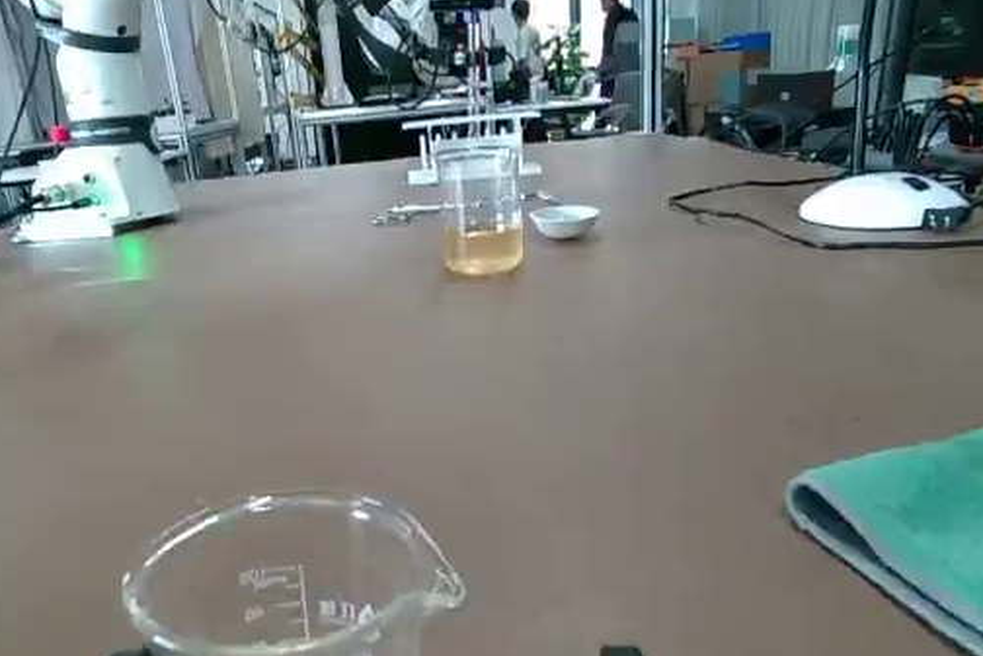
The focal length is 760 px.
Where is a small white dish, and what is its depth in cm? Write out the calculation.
Position in the image: (568, 221)
Opposite edges: (535, 222), (595, 222)
Span in pixels = 595 - 535 = 60 px
Physical span ≈ 5.8 cm
Depth = focal length · physical span / span in pixels = 760 · 5.8 / 60 = 73.5 cm
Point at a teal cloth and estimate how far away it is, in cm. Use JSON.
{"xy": [941, 520], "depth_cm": 24.2}
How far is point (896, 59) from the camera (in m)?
1.27
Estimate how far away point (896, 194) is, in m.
0.67
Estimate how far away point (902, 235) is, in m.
0.65
